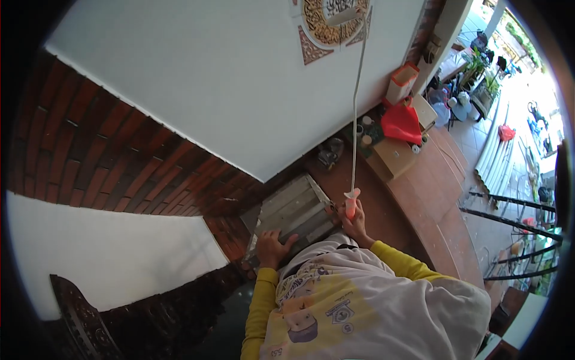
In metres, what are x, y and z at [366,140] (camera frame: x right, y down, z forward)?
(0.628, -0.370, 1.350)

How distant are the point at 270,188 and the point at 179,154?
1291 mm

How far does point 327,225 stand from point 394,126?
3.387 feet

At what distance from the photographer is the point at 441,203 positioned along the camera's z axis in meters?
1.243

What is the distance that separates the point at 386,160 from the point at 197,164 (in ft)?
3.798

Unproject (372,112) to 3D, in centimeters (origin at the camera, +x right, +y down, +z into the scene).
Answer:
(72.9, -63.6, 137.5)

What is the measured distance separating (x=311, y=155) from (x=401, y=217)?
92.9cm

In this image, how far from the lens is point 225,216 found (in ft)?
5.073

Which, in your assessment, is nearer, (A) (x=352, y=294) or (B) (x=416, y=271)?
(A) (x=352, y=294)

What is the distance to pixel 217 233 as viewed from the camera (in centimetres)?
127.2

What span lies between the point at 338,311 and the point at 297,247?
0.346 m

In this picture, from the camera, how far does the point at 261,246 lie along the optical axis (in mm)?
554

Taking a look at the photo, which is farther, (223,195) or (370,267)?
(223,195)

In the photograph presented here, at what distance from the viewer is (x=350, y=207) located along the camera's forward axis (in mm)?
495

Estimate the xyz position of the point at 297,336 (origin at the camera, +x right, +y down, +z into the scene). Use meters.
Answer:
(0.015, 0.230, 0.212)

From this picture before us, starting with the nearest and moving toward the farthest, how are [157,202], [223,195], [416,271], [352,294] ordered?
1. [352,294]
2. [416,271]
3. [157,202]
4. [223,195]

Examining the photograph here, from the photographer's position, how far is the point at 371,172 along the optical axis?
4.709ft

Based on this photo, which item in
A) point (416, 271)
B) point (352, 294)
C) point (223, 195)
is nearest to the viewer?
point (352, 294)

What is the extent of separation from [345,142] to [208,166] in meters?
1.088

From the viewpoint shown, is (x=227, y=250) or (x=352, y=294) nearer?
(x=352, y=294)

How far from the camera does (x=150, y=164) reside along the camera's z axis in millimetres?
515

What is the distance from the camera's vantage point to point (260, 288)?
0.445m

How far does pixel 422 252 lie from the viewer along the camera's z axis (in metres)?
1.226
